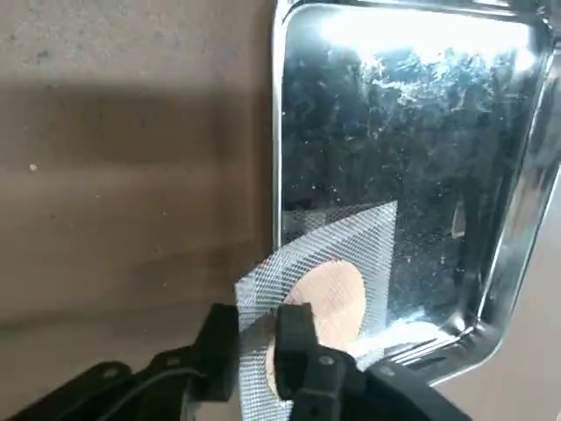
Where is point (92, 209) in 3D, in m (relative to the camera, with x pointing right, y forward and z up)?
(-0.080, 0.142, 0.002)

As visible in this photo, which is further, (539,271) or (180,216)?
(539,271)

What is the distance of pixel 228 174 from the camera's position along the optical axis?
160 millimetres

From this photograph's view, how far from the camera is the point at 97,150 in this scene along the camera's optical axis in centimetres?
13.5

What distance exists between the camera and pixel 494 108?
0.691 feet

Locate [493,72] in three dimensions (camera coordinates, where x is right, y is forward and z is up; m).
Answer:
(0.125, 0.200, 0.084)

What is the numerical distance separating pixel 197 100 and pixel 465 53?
0.150 m

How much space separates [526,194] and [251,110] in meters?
0.209

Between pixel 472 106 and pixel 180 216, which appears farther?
pixel 472 106

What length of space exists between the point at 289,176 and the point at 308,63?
0.054 m

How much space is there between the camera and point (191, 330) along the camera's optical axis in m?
0.182

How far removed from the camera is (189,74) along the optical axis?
0.139 m

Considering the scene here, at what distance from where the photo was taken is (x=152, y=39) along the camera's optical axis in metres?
0.129

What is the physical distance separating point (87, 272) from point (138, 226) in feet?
0.099

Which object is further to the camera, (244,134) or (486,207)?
(486,207)

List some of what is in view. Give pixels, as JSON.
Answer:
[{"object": "mesh", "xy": [373, 247]}]

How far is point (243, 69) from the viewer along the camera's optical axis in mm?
146

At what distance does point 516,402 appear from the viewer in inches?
15.30
